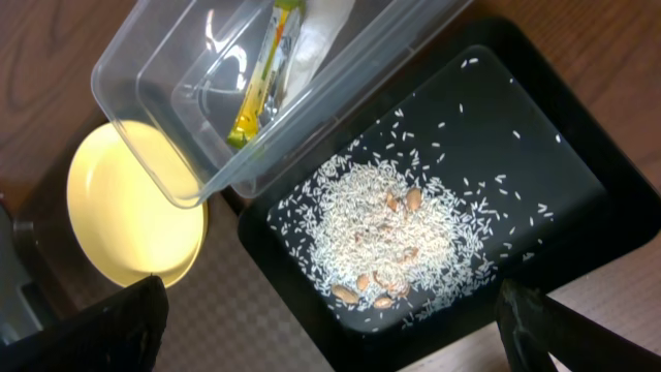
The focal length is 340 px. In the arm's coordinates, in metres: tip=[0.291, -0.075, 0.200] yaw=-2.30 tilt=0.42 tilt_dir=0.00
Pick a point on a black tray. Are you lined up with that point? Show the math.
Black tray: at (600, 195)
Where the gripper would land: (396, 198)
Gap right in the picture ≈ 0.150 m
Gap up in the picture ≈ 0.009 m
Picture right, in the arm's axes = (cos(yaw), sin(yaw)) = (cos(-2.30), sin(-2.30)) = (-0.666, -0.746)
Picture up, in the arm's axes = (-sin(yaw), cos(yaw)) = (0.746, -0.666)
Move = gap right · picture right + gap up · picture up = 0.150 · (-0.666, -0.746) + 0.009 · (0.746, -0.666) = (-0.093, -0.118) m
Target = tip + move = (0.291, -0.075) + (-0.093, -0.118) = (0.198, -0.193) m
Length of the move = √((-0.093)² + (-0.118)²) = 0.150 m
Lined up (within 0.02 m)? 0.150 ≥ 0.02, so no
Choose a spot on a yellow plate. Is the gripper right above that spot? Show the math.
Yellow plate: at (138, 236)
Where the gripper would land: (396, 198)
Gap right in the picture ≈ -0.288 m
Gap up in the picture ≈ -0.059 m
Picture right, in the arm's axes = (cos(yaw), sin(yaw)) = (cos(-2.30), sin(-2.30)) = (-0.666, -0.746)
Picture up, in the arm's axes = (-sin(yaw), cos(yaw)) = (0.746, -0.666)
Move = gap right · picture right + gap up · picture up = -0.288 · (-0.666, -0.746) + (-0.059) · (0.746, -0.666) = (0.148, 0.254) m
Target = tip + move = (0.291, -0.075) + (0.148, 0.254) = (0.439, 0.179) m
Length of the move = √(0.148² + 0.254²) = 0.294 m
Lined up (within 0.02 m)? 0.294 ≥ 0.02, so no
